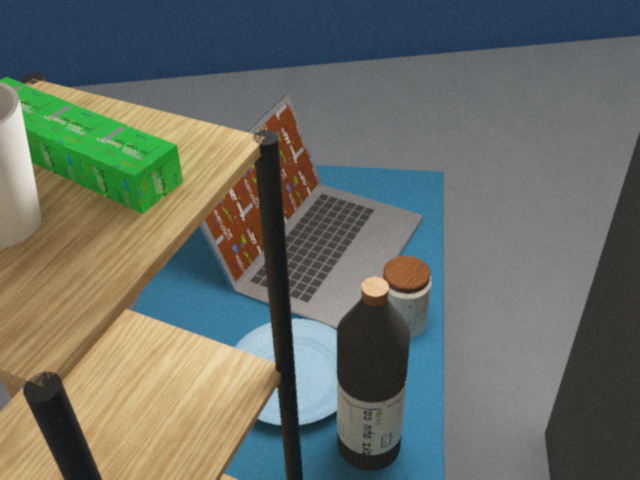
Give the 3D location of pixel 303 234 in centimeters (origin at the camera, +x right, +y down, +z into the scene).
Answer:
(-3.0, -1.0, 134.9)

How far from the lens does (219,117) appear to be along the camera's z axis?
3.286m

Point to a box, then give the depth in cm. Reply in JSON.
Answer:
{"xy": [97, 150], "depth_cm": 51.6}

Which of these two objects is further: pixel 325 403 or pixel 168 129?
pixel 325 403

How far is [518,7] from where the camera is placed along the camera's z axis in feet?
11.682

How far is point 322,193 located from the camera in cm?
143.8

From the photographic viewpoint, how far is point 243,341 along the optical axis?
1153mm

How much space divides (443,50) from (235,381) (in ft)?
10.380

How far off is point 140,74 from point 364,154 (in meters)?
1.202

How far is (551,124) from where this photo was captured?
318.8 centimetres

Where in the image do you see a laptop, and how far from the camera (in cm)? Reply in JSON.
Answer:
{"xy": [316, 227], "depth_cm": 136.4}

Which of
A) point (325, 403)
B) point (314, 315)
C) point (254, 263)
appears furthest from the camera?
point (254, 263)

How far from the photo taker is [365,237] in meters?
1.341

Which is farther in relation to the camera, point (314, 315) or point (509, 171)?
point (509, 171)

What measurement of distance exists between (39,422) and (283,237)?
28.1cm

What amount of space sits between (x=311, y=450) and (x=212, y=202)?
1.964 ft

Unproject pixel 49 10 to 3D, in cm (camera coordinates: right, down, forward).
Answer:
(-117.6, -99.8, 325.4)

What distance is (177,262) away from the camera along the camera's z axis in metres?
1.321

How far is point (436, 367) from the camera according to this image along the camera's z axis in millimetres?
1137
